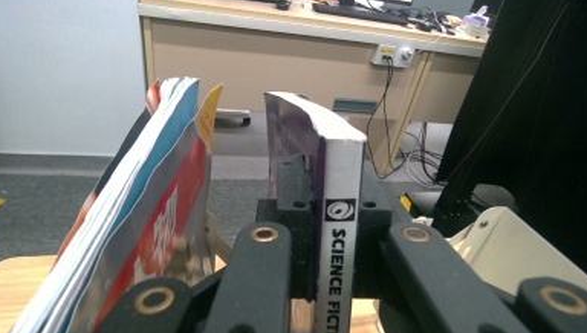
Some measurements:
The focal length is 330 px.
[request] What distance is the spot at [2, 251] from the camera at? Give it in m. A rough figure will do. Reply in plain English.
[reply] The distance between the lens and the spot at [2, 251] is 1.07 m.
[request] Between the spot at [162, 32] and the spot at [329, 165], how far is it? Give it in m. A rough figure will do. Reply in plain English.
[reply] The direct distance between the spot at [329, 165] and the spot at [162, 32] works out to 1.35 m.
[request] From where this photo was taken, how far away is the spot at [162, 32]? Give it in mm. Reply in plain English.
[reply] The estimated depth of the spot at [162, 32] from the camera is 1220 mm.
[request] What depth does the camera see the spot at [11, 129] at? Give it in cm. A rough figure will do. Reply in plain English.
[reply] The spot at [11, 129] sits 132 cm from the camera.
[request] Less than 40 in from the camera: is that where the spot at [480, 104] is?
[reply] No
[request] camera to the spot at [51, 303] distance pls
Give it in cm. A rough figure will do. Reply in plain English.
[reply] From where the picture was taken, the spot at [51, 303] is about 7 cm away.
